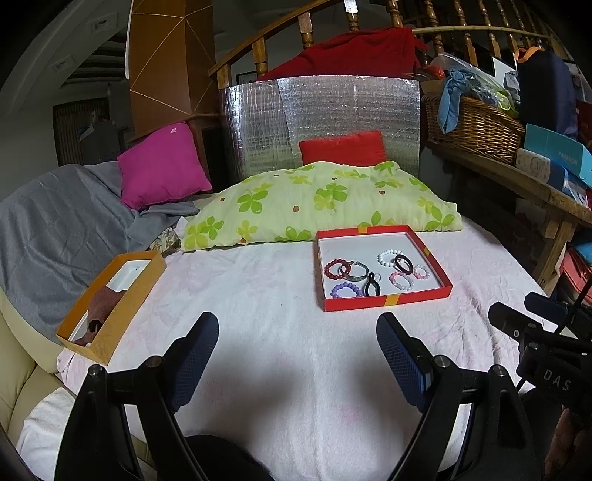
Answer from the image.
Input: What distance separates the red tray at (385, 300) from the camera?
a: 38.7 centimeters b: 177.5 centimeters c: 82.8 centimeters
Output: a: 38.7 centimeters
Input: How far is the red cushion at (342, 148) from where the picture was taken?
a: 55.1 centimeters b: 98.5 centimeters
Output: b: 98.5 centimeters
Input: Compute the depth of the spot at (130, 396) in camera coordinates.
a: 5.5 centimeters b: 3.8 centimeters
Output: a: 5.5 centimeters
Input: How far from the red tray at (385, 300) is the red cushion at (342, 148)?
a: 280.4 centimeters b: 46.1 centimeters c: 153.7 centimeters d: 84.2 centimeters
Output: d: 84.2 centimeters
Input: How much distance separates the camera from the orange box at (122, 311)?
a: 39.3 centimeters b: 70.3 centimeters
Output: a: 39.3 centimeters
